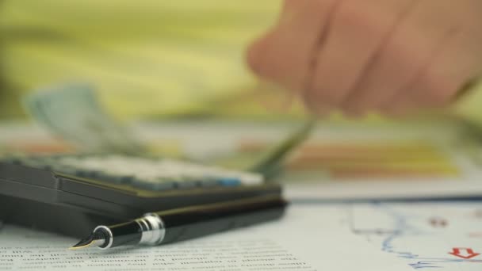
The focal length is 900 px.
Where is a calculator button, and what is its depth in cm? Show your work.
Location: (154, 184)
Edges: (131, 183), (175, 185)
Size in the image = sqrt((175 - 131)^2 + (185 - 183)^2) = 44 px
Real size: about 1.9 cm
Distance from the camera = focal length * real size / size in the image = 900 * 1.9 / 44 = 38.9 cm
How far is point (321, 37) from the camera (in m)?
0.48
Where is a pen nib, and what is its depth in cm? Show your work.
Location: (89, 241)
Edges: (70, 248), (104, 236)
Size in the image = sqrt((104 - 70)^2 + (248 - 236)^2) = 36 px
Real size: about 1.4 cm
Distance from the camera = focal length * real size / size in the image = 900 * 1.4 / 36 = 35.0 cm
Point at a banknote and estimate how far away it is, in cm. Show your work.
Location: (79, 120)
Edges: (30, 94), (141, 151)
Size in the image = sqrt((141 - 30)^2 + (151 - 94)^2) = 125 px
Real size: about 7.8 cm
Distance from the camera = focal length * real size / size in the image = 900 * 7.8 / 125 = 56.2 cm
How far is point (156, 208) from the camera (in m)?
0.38
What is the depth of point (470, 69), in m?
0.49
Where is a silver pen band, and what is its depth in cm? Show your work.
Location: (151, 229)
Edges: (148, 213), (154, 245)
Size in the image = sqrt((154 - 148)^2 + (245 - 213)^2) = 33 px
Real size: about 1.3 cm
Distance from the camera = focal length * real size / size in the image = 900 * 1.3 / 33 = 35.5 cm
